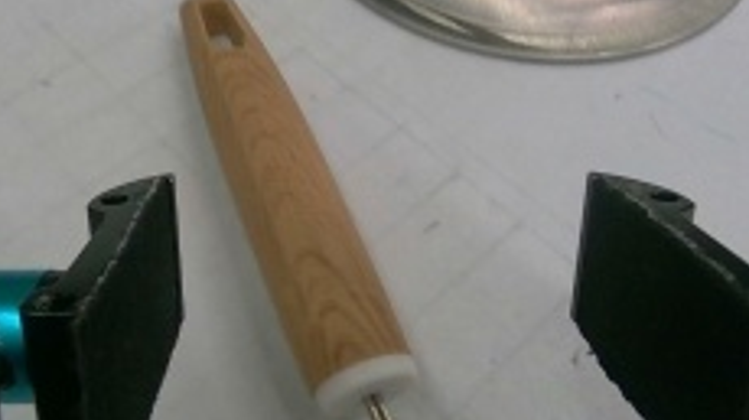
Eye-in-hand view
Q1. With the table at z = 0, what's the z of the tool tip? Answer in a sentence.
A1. The tips are 1.8 inches up.

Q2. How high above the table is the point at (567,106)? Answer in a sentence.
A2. It's 0.0 inches up.

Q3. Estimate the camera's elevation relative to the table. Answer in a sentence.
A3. The camera is at 5.6 inches.

